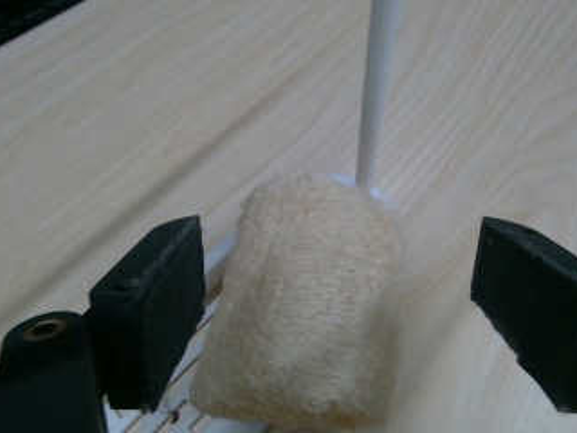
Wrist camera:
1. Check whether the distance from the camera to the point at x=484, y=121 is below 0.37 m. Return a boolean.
true
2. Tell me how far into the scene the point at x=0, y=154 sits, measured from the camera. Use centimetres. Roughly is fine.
The camera is 24 cm from the point at x=0, y=154.
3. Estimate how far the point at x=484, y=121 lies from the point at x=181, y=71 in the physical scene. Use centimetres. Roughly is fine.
They're about 20 cm apart.
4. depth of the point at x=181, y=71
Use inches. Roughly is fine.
I'd say 10 in.
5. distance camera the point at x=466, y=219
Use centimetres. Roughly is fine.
Somewhere near 19 cm.
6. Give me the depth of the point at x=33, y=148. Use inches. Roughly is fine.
Its depth is about 9 in.
